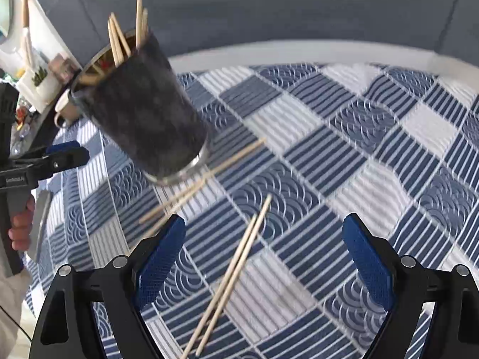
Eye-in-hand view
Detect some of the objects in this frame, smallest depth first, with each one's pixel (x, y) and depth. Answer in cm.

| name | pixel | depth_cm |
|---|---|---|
| black cylindrical holder | [141, 104] | 16.9 |
| wooden chopstick | [229, 289] | 18.2 |
| wooden chopstick | [227, 163] | 25.9 |

